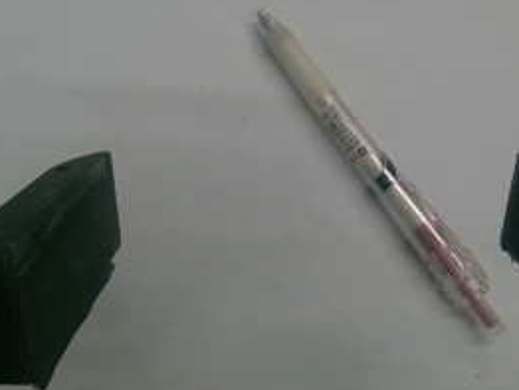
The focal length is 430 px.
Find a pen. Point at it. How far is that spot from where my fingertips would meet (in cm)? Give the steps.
Where the fingertips would meet: pixel (303, 172), depth ≈ 11.2 cm
Pen: pixel (456, 270), depth ≈ 13.7 cm
Ahead = object depth - fingertip depth = 13.7 - 11.2 = 2.5 cm
Right of the fingertips ≈ 5.1 cm
Down from the fingertips ≈ 3.2 cm
Straight-line distance = sqrt(ahead^2 + right^2 + down^2) = sqrt(2.5^2 + 5.1^2 + 3.2^2) = 6.5 cm
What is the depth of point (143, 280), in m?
0.12
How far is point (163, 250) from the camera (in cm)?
13.0
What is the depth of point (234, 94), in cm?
17.0
